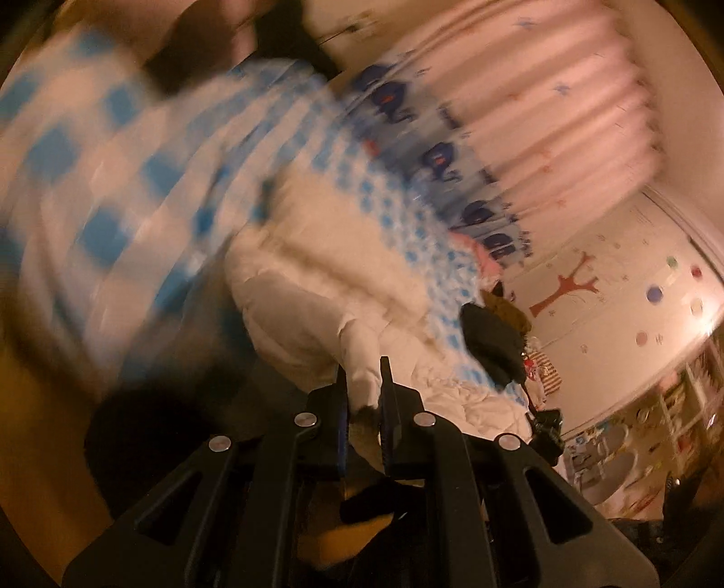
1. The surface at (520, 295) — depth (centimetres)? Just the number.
196.7
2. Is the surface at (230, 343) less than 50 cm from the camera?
Yes.
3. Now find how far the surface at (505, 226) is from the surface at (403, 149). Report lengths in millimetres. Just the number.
889
